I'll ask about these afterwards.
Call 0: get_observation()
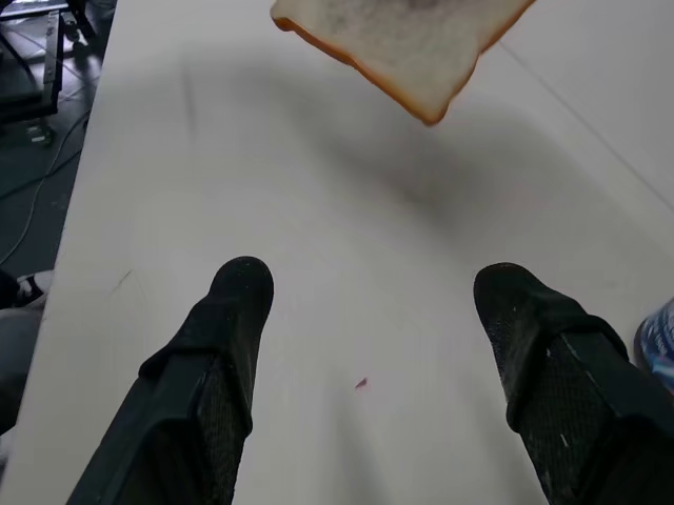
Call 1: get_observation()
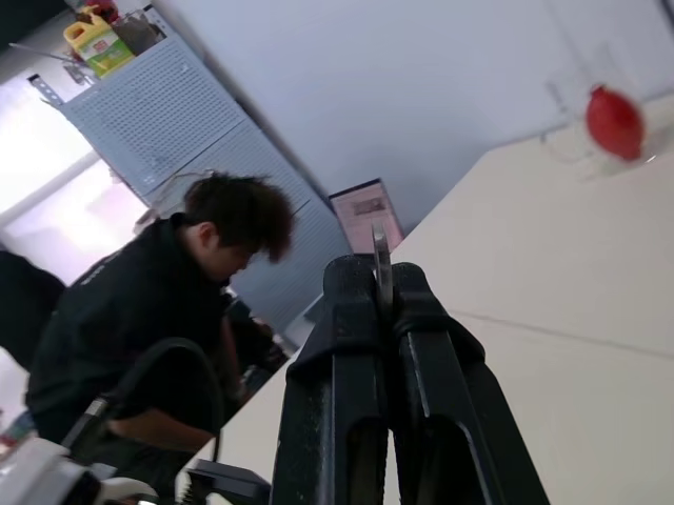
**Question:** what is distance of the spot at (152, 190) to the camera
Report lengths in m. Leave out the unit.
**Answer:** 1.374

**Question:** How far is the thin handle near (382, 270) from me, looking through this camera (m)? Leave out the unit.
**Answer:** 0.084

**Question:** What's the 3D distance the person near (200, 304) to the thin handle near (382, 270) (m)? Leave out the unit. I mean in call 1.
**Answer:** 0.865

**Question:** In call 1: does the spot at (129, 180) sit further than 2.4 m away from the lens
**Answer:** no

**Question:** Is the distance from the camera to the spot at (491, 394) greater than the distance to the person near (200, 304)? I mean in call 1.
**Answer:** no

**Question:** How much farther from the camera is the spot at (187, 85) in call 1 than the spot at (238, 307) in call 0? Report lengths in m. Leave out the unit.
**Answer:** 1.321

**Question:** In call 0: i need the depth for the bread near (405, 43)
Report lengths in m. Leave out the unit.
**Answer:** 0.208

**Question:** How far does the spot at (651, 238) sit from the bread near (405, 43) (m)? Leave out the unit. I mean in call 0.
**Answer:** 0.189

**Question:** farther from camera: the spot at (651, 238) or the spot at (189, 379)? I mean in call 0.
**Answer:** spot at (651, 238)

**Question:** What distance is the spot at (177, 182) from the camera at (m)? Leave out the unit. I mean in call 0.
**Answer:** 0.295

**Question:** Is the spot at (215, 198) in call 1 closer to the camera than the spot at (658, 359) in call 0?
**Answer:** no

